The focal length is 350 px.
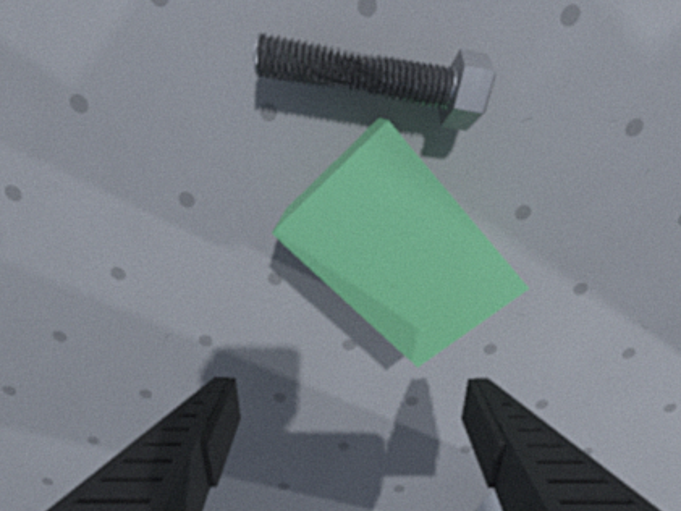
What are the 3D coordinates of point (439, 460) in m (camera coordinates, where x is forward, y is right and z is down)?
(0.180, 0.051, 0.105)

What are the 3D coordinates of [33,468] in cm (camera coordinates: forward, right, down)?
(18.4, -15.8, 11.0)

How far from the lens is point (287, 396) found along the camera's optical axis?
16.4 cm

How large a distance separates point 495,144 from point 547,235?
4.2cm

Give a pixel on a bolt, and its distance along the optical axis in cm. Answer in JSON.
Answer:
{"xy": [384, 76], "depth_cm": 9.9}

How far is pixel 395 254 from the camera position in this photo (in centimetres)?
10.6

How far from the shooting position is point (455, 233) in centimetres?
10.3

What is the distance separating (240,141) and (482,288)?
9.4cm

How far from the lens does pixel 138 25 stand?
0.107 metres

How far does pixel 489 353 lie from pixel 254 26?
15.3 cm

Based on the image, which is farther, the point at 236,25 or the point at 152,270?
the point at 152,270

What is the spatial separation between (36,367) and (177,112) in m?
0.134

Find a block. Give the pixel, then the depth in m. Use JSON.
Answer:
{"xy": [398, 246], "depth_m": 0.105}

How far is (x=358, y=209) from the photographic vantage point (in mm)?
101

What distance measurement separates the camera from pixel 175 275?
0.140 meters

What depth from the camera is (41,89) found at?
11.4 cm

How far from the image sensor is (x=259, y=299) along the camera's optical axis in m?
0.144
